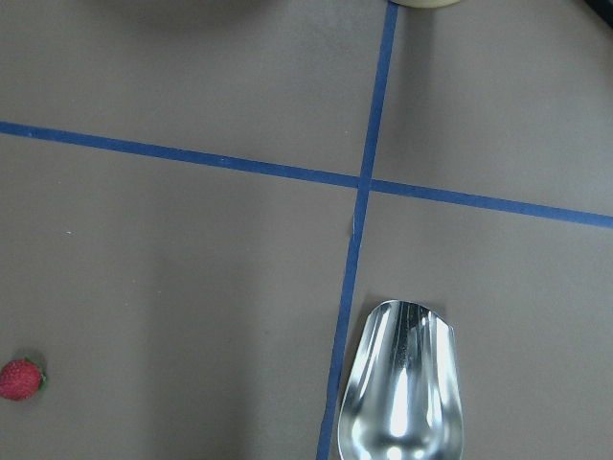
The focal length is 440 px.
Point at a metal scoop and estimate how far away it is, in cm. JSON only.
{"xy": [400, 411], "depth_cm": 36.0}
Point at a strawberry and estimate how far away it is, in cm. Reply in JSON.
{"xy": [22, 376], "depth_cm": 35.2}
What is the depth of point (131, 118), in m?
0.379
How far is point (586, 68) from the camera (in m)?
0.388
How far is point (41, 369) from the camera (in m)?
0.374
